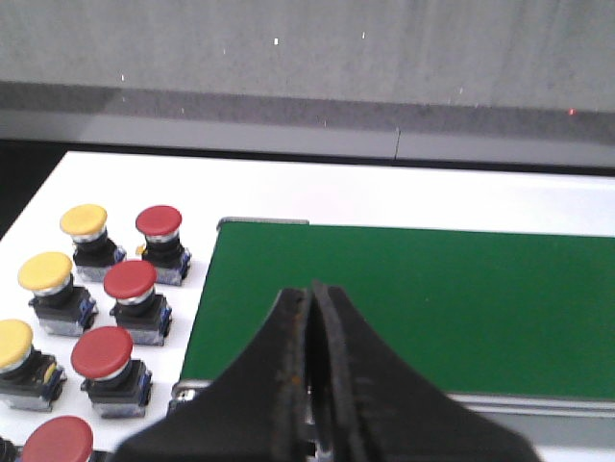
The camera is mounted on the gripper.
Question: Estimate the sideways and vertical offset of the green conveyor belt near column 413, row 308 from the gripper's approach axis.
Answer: Right 0.082 meters, down 0.119 meters.

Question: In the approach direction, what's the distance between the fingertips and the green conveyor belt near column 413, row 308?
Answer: 0.206 meters.

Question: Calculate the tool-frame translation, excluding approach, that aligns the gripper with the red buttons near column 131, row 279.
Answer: Left 0.129 meters, down 0.101 meters.

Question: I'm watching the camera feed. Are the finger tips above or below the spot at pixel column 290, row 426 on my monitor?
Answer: Above.

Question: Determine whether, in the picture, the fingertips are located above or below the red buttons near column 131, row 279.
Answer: Below.

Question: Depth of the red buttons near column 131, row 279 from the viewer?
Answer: 0.356 meters.

